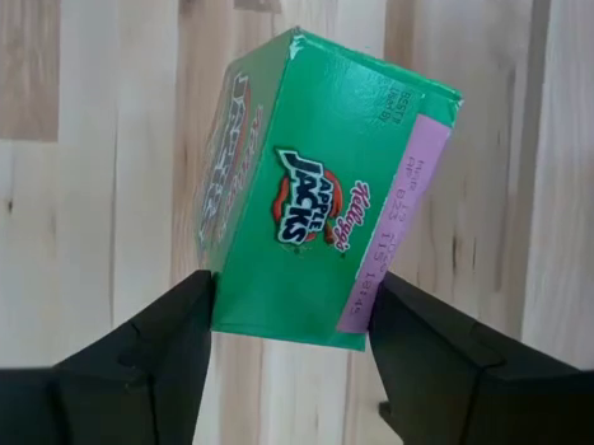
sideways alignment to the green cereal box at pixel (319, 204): right 7 mm
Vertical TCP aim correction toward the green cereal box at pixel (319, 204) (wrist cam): up
